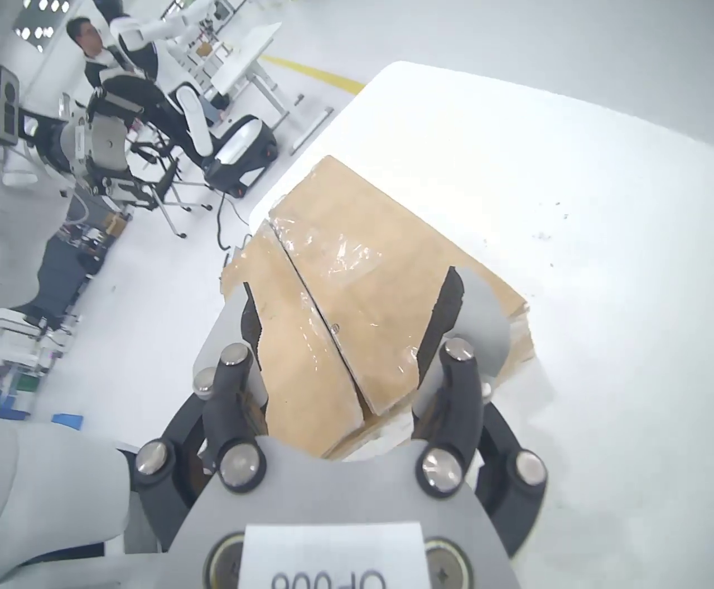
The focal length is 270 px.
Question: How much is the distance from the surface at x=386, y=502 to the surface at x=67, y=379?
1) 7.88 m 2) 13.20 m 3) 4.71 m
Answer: 3)

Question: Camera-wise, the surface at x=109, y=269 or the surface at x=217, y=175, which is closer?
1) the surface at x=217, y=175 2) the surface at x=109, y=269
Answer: 1)

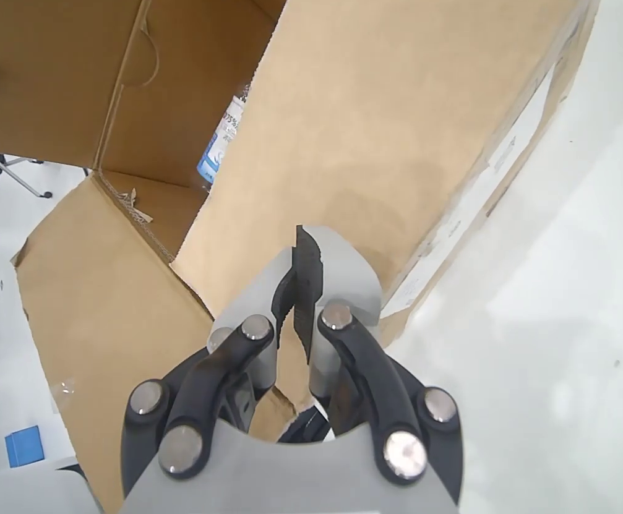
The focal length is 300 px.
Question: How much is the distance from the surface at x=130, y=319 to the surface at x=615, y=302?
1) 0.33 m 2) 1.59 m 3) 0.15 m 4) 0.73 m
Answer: 1)

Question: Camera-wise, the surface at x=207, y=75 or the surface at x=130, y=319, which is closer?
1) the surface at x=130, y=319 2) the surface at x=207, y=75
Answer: 1)

